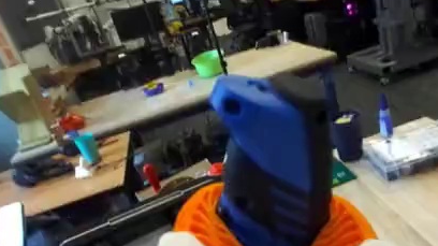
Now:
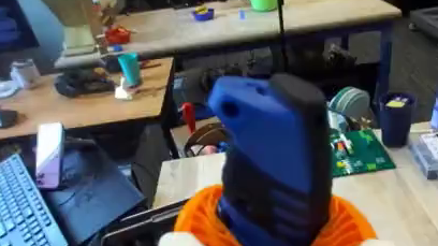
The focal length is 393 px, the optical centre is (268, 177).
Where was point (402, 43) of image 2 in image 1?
[344, 84]
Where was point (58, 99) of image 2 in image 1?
[17, 191]
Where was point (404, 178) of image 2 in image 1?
[366, 185]
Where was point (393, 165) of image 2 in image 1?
[354, 176]
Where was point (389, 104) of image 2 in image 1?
[338, 121]
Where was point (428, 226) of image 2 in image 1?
[398, 220]
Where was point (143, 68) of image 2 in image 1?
[101, 146]
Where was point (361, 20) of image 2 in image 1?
[301, 67]
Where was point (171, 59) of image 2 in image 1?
[128, 133]
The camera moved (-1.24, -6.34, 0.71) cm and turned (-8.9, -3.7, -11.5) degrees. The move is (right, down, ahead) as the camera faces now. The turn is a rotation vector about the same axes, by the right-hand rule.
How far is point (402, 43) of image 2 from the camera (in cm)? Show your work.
Same point in image 1: (344, 84)
Lens distortion: small
With the camera's turn undone = (344, 84) rotated by (8.9, 3.7, 11.5) degrees = (400, 36)
Shift in y = 36 − 43 = -7 px, too small to triangulate
Depth ≈ 394.0 cm
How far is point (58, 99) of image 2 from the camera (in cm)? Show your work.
Same point in image 1: (17, 191)
Lens distortion: small
With the camera's turn undone = (17, 191) rotated by (8.9, 3.7, 11.5) degrees = (56, 84)
Shift in y = 84 − 99 = -15 px
Pixels from centre = 84 − 177 = -93 px
Depth = (focal length × move down − pixels from centre × move ahead) ÷ shift = (393 × (-6.34) − (-93) × 0.71) ÷ (-15) = (-2491.62 − (-66.03)) ÷ (-15) = -2425.59 ÷ (-15) = 161.7 cm
